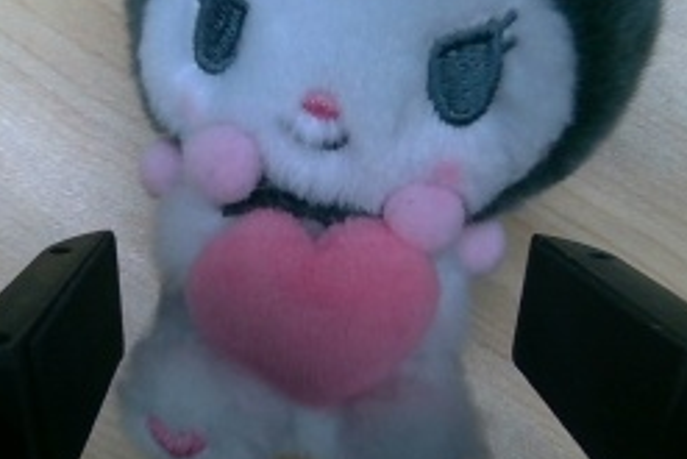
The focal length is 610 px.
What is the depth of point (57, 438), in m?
0.07
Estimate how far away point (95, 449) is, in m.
0.14
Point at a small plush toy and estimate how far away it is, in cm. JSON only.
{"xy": [390, 62], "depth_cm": 7.0}
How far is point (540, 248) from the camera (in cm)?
9.2
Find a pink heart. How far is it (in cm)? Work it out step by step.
Pixel: (312, 310)
Opposite edges: (218, 237), (410, 355)
Size in pixels = √((410 − 218)² + (355 − 237)²) = 225 px
Real size ≈ 2.8 cm
Depth = focal length × real size / size in pixels = 610 × 2.8 / 225 = 7.6 cm
